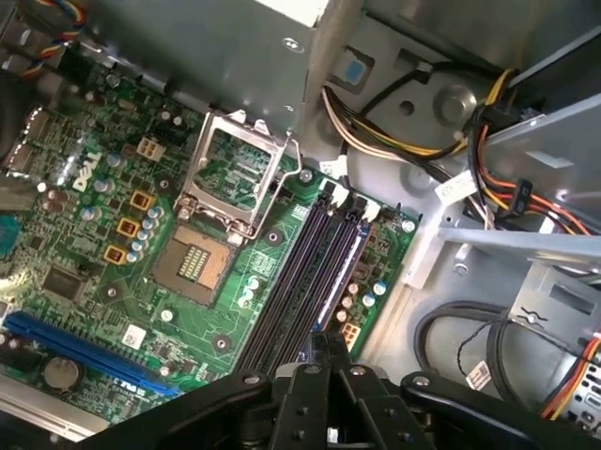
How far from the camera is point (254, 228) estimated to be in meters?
0.229

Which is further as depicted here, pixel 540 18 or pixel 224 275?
pixel 224 275

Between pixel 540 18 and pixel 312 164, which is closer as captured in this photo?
pixel 540 18

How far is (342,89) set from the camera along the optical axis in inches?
9.45

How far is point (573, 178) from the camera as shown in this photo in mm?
187

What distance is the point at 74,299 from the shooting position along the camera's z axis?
226 mm

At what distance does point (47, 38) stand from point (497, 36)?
0.235 metres

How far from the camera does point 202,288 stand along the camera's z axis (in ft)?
0.750

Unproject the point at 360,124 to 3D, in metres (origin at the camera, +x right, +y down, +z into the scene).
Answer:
(0.036, -0.065, 0.228)

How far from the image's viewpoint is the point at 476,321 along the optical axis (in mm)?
253

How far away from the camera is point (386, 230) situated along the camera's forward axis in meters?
0.235

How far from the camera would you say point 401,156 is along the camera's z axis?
0.762ft

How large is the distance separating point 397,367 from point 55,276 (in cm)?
22.7

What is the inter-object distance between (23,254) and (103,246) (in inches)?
1.95

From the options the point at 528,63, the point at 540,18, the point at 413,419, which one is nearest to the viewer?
the point at 413,419

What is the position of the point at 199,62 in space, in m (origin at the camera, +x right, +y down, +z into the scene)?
(-0.044, -0.073, 0.161)

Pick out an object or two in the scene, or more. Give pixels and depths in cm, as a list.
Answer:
- green motherboard (95, 282): 22.8 cm

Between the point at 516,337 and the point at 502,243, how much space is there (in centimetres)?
12.3
